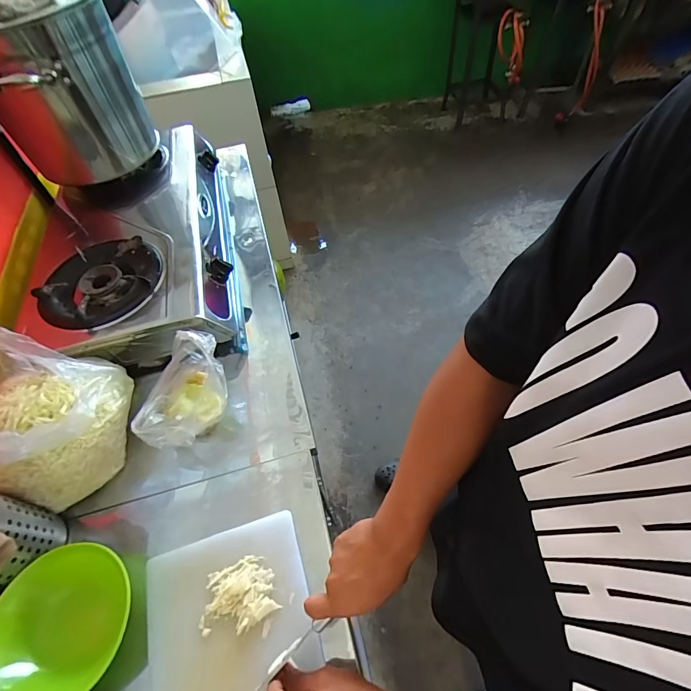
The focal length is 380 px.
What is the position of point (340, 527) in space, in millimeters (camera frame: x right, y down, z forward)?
(-17, 599, 1264)

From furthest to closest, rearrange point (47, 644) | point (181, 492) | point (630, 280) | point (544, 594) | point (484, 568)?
point (181, 492) > point (47, 644) > point (484, 568) > point (544, 594) > point (630, 280)

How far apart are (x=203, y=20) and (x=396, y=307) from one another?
47.07 inches

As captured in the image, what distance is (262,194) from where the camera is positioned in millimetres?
1599

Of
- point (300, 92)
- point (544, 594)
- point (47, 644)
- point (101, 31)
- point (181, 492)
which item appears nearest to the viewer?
point (544, 594)

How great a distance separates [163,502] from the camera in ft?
1.950

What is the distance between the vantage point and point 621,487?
242 millimetres

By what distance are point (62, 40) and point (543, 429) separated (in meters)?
0.976

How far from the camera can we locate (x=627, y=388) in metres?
0.229

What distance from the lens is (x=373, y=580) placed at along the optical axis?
0.421m

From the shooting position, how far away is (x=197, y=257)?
74.6 centimetres

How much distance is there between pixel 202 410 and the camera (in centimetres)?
62.6

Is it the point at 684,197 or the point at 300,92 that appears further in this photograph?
the point at 300,92

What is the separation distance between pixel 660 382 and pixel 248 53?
2785 millimetres

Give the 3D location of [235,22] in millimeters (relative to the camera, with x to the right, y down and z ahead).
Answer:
(-338, -998, 1183)

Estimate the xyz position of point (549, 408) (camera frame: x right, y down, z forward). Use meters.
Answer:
(0.157, 0.048, 0.295)

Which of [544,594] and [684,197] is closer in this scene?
[684,197]

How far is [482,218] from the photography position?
201.7 cm

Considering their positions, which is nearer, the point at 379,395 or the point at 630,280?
the point at 630,280

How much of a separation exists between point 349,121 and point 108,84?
1.901 m

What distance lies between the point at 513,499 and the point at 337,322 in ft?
4.569

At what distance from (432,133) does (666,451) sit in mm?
2722

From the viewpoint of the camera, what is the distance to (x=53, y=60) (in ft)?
2.211
